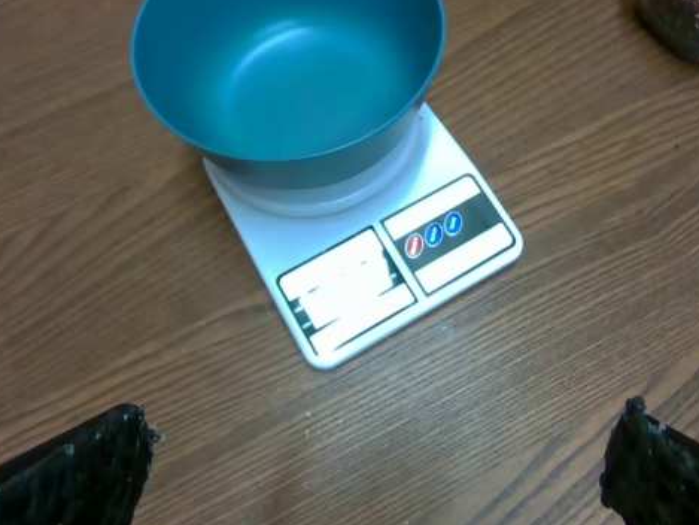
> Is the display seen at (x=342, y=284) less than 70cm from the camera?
Yes
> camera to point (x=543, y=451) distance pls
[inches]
10.4in
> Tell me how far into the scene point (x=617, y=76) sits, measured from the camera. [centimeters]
35.0cm
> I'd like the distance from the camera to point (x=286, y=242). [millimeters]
301mm
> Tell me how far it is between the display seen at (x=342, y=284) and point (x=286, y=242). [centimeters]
4.3cm
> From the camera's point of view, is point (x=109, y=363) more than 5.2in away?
Yes
